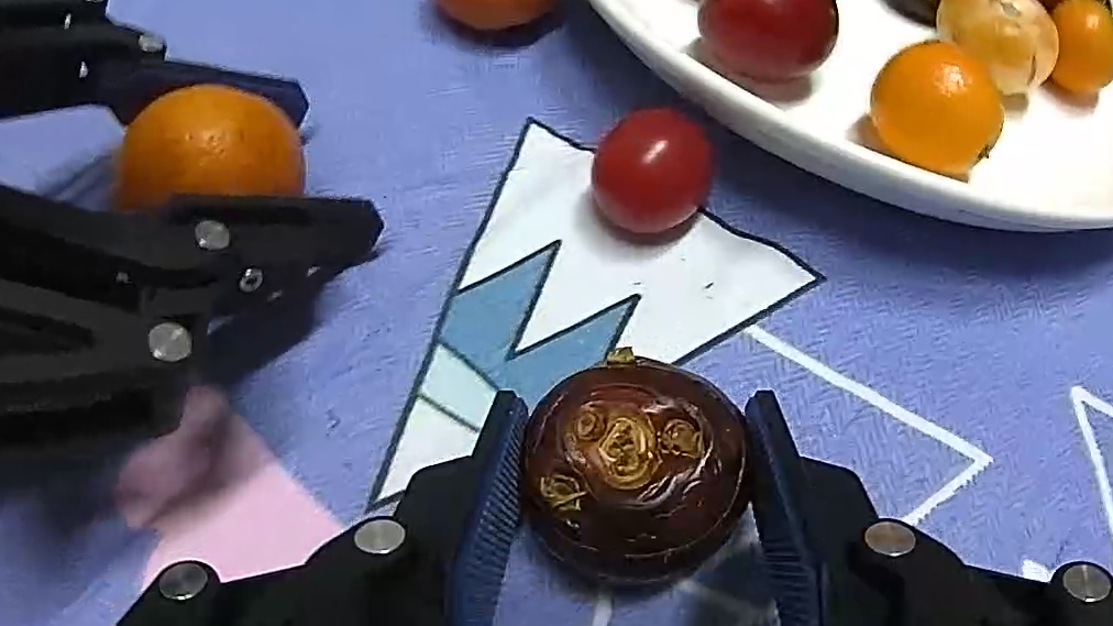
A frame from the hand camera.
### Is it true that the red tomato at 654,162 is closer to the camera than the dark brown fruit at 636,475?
no

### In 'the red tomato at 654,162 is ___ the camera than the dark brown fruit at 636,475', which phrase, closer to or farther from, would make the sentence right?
farther from

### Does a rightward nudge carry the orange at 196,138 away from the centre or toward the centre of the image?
toward the centre

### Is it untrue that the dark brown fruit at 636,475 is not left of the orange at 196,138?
no

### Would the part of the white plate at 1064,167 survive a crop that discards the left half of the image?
yes

